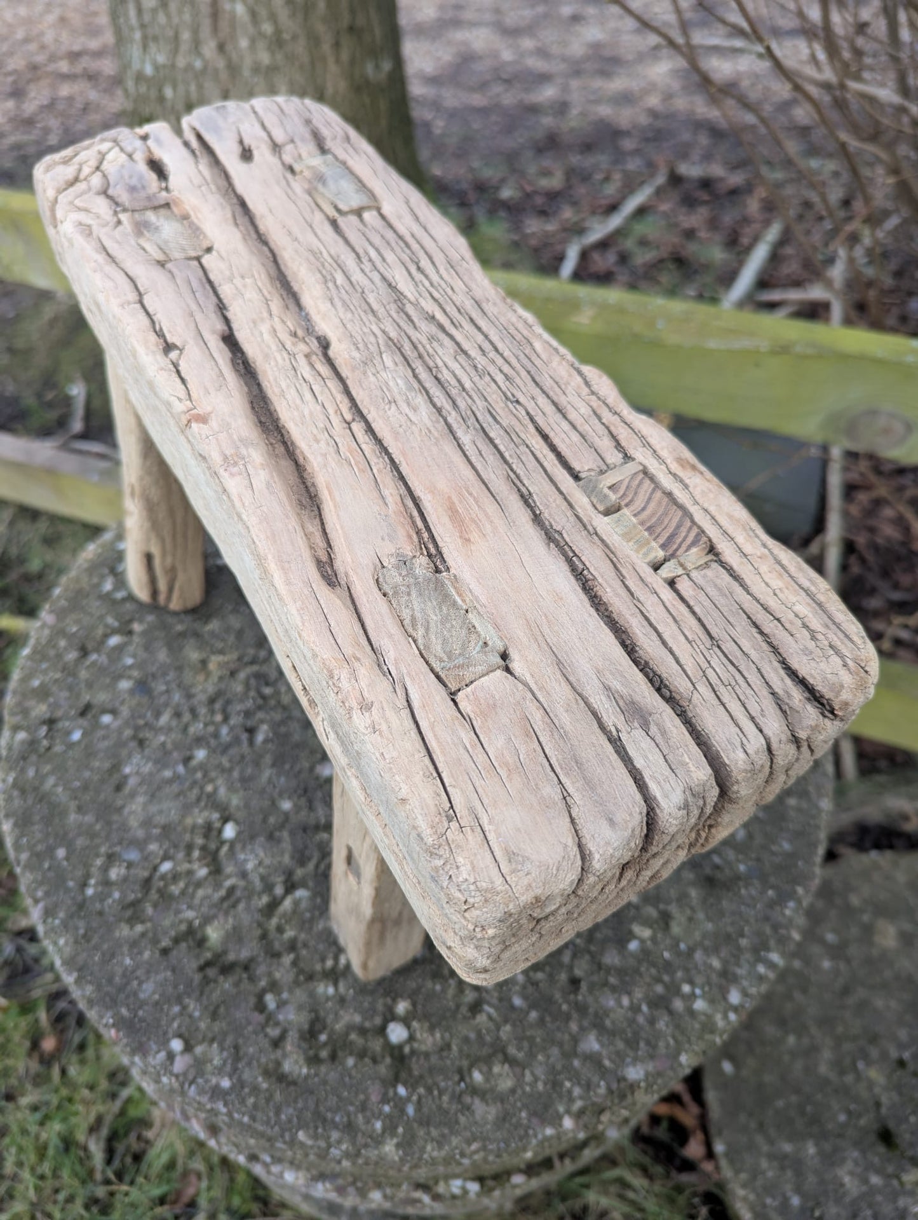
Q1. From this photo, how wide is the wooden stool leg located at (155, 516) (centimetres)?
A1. around 3.5 cm

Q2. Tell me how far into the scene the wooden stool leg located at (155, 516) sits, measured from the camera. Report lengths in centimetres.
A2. around 56.8 cm

